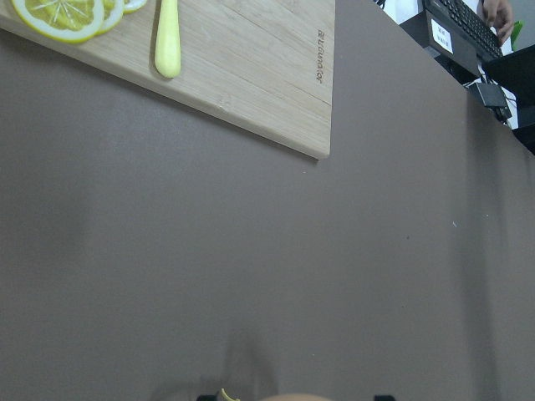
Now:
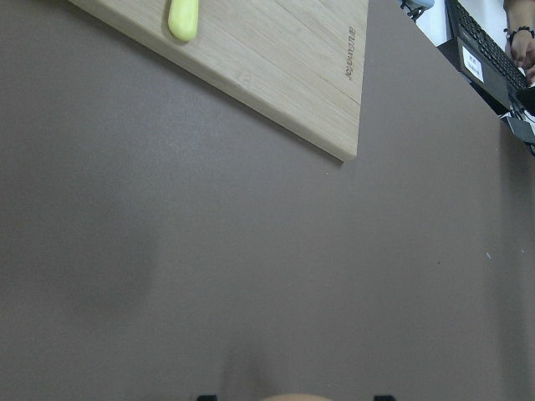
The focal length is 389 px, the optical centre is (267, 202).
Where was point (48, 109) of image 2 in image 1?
[62, 157]
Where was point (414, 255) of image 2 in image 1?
[385, 233]
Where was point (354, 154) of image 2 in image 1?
[327, 153]
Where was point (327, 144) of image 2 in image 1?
[302, 147]
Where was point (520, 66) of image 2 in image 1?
[491, 26]
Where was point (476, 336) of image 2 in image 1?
[442, 296]
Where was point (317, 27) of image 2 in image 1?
[288, 37]
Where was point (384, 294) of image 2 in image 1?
[359, 271]
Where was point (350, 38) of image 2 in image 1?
[319, 41]
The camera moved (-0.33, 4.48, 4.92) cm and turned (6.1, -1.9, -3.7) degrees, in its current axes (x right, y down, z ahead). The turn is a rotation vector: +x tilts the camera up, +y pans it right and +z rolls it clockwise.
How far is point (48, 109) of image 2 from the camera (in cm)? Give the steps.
Same point in image 1: (62, 157)
Lens distortion: small
With the camera's turn undone = (62, 157) rotated by (-6.1, 1.9, 3.7) degrees = (82, 187)
Shift in y = 187 - 109 = 78 px
Pixels from centre = 187 - 202 = -15 px
Depth = (focal length * move down - pixels from centre * move ahead) / shift = (389 * 4.48 - (-15) * 4.92) / 78 = (1742.72 - (-73.8)) / 78 = 1816.52 / 78 = 23.3 cm
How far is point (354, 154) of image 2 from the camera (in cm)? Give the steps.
Same point in image 1: (327, 153)
Lens distortion: small
With the camera's turn undone = (327, 153) rotated by (-6.1, 1.9, 3.7) degrees = (342, 199)
Shift in y = 199 - 154 = 45 px
Pixels from centre = 199 - 202 = -3 px
Depth = (focal length * move down - pixels from centre * move ahead) / shift = (389 * 4.48 - (-3) * 4.92) / 45 = (1742.72 - (-14.76)) / 45 = 1757.48 / 45 = 39.1 cm
